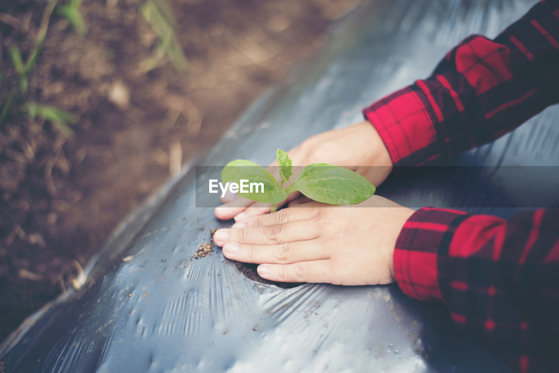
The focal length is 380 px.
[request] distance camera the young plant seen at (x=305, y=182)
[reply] 38.8 cm
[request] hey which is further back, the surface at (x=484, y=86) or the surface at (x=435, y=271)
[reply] the surface at (x=484, y=86)
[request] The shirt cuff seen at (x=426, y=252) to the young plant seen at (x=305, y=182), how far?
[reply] 13.1 cm
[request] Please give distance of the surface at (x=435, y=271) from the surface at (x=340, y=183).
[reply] 11.9 cm
